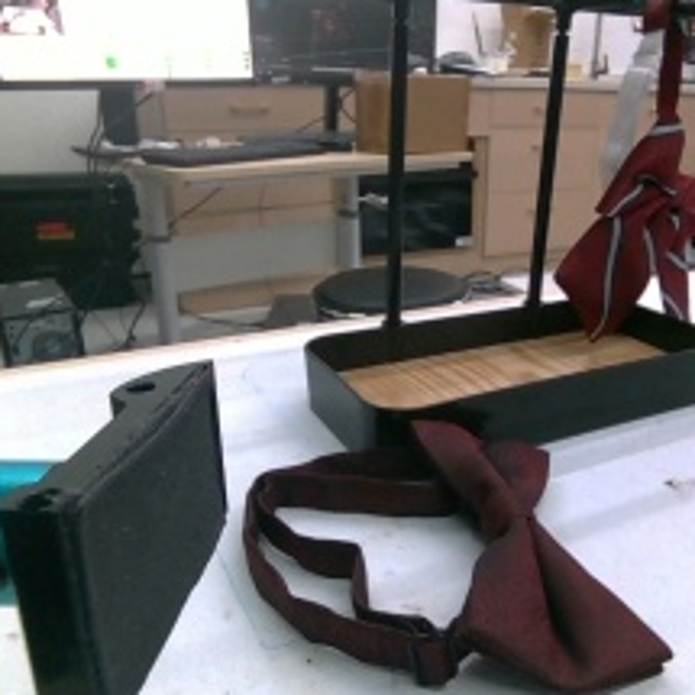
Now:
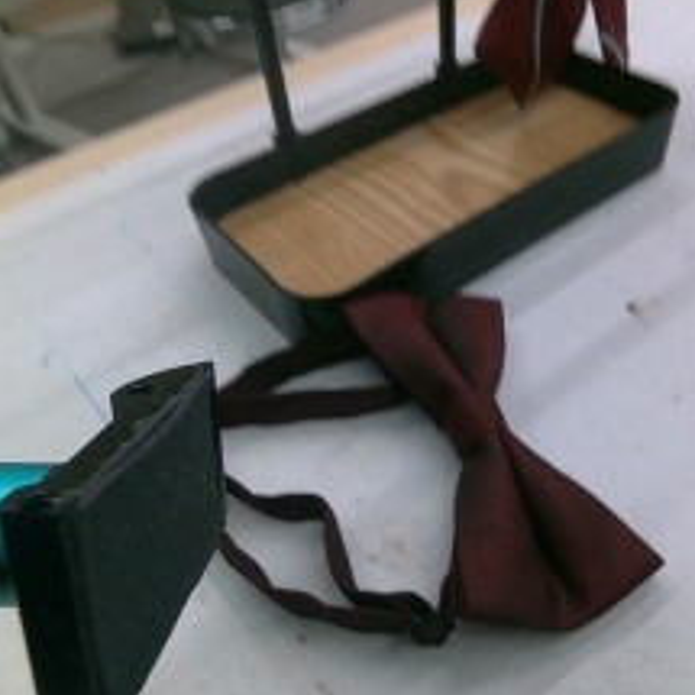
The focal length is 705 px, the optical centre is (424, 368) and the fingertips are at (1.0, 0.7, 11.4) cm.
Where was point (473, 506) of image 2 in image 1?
[492, 563]
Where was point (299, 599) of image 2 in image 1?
[311, 609]
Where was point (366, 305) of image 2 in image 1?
[430, 424]
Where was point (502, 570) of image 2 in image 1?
[510, 613]
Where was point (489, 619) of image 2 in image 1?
[490, 654]
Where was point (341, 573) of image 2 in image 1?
[358, 601]
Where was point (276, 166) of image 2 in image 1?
[378, 343]
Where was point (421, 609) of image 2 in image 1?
[426, 629]
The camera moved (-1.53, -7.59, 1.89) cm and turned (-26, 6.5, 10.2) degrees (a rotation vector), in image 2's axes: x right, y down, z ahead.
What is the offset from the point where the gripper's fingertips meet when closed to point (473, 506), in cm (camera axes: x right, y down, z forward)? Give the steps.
In image 1: (492, 563)
Lens distortion: small
Without the rotation = (492, 563) rotated by (26, -6.5, -10.2) degrees = (415, 230)
Shift in y = 230 - 506 = -276 px
Pixels from centre = 230 - 368 = -138 px
Depth = (focal length * move down - pixels from centre * move ahead) / shift = (705 * (-7.59) - (-138) * 1.89) / (-276) = (-5350.95 - (-260.82)) / (-276) = -5090.13 / (-276) = 18.4 cm
Right of the camera = (x - centre x) * depth / focal length = (473 - 424) * 18.4 / 705 = 1.3 cm
Down from the camera = (y - centre y) * depth / focal length = (506 - 368) * 18.4 / 705 = 3.6 cm
Offset = (right, down, depth) - fingertips = (1.3, 3.6, 18.4) - (1.0, 0.7, 11.4) = (0.3, 2.9, 7.0) cm
Between the fingers? no
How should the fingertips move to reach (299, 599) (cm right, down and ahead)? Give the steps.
In image 1: (311, 609)
Lens distortion: small
Without the rotation = (311, 609) rotated by (26, -6.5, -10.2) degrees = (250, 305)
Shift in y = 305 - 599 = -294 px
Pixels from centre = 305 - 368 = -63 px
Depth = (focal length * move down - pixels from centre * move ahead) / shift = (705 * (-7.59) - (-63) * 1.89) / (-294) = (-5350.95 - (-119.07)) / (-294) = -5231.88 / (-294) = 17.8 cm
Right of the camera = (x - centre x) * depth / focal length = (299 - 424) * 17.8 / 705 = -3.2 cm
Down from the camera = (y - centre y) * depth / focal length = (599 - 368) * 17.8 / 705 = 5.8 cm
Offset = (right, down, depth) - fingertips = (-3.2, 5.8, 17.8) - (1.0, 0.7, 11.4) = (-4.2, 5.1, 6.4) cm
Between the fingers? no
